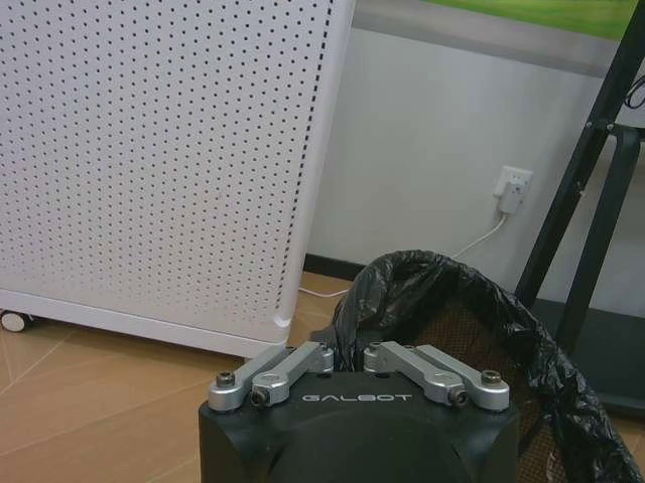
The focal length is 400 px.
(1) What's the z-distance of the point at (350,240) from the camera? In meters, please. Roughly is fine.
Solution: About 1.18 meters from the camera.
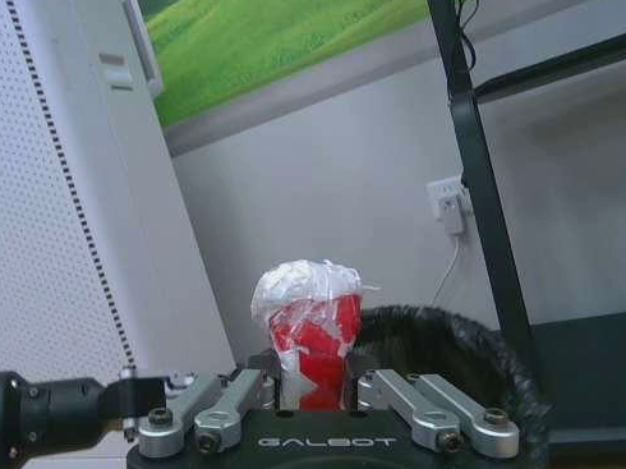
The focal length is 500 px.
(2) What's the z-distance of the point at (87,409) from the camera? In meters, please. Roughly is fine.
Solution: About 0.32 meters from the camera.
